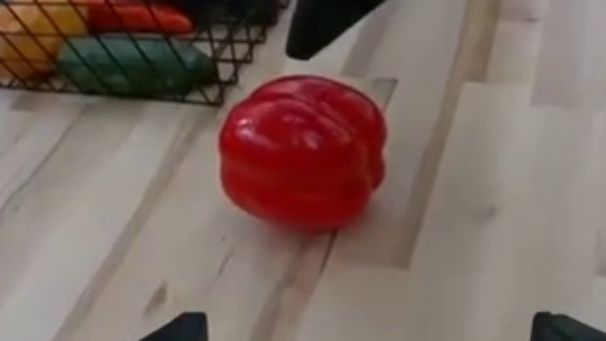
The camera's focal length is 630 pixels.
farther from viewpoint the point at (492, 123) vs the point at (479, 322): point at (492, 123)
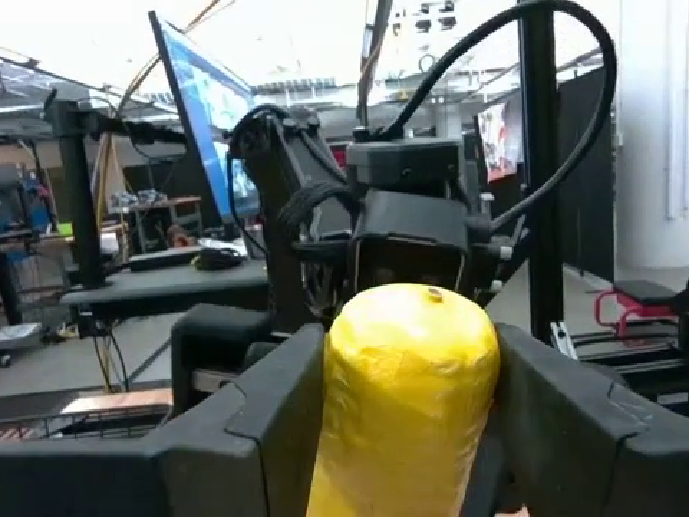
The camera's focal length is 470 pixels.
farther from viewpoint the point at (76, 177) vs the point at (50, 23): point at (50, 23)
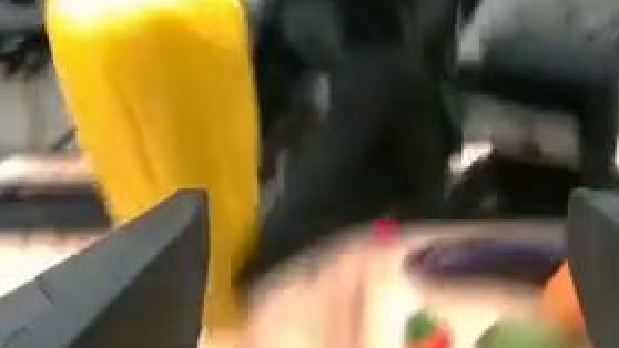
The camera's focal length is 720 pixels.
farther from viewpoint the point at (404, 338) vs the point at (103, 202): point at (103, 202)
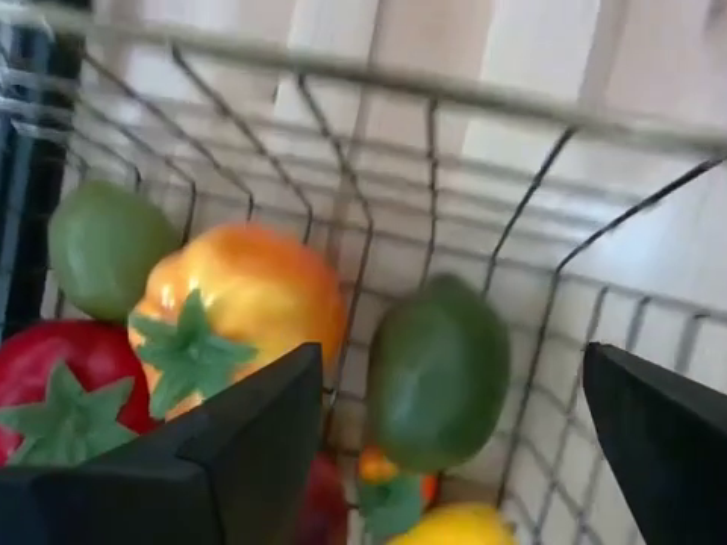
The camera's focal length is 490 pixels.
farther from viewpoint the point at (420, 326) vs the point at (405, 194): point at (405, 194)
